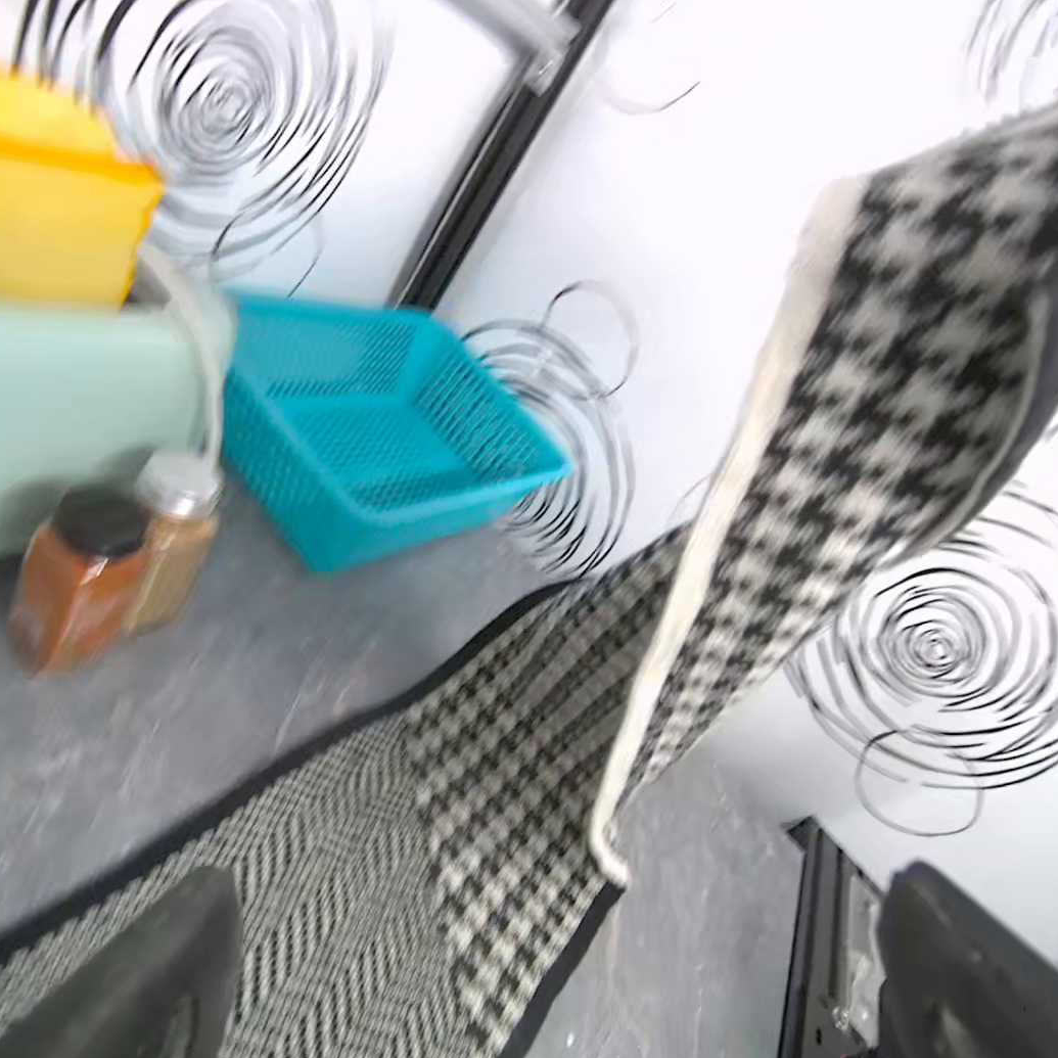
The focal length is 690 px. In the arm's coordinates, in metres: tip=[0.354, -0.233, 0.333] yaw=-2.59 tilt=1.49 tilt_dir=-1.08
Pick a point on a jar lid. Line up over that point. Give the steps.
Jar lid: pixel (177, 487)
Where the gripper would land: below the image
Offset right in the image ~ -0.113 m
Offset up in the image ~ 0.286 m
Image right, in the arm's axes = (cos(yaw), sin(yaw)) = (cos(-2.59), sin(-2.59)) = (-0.852, -0.524)
Image up, in the arm's axes = (-sin(yaw), cos(yaw)) = (0.524, -0.852)
Move = offset right * image right + offset up * image up = -0.113 * (-0.852, -0.524) + 0.286 * (0.524, -0.852) = (0.246, -0.184) m
Target = tip + move = (0.354, -0.233) + (0.246, -0.184) = (0.600, -0.417) m
Distance to move = sqrt(0.246**2 + (-0.184)**2) = 0.307 m
Lined up to begin with (within 0.02 m)? 0.307 >= 0.02, so no
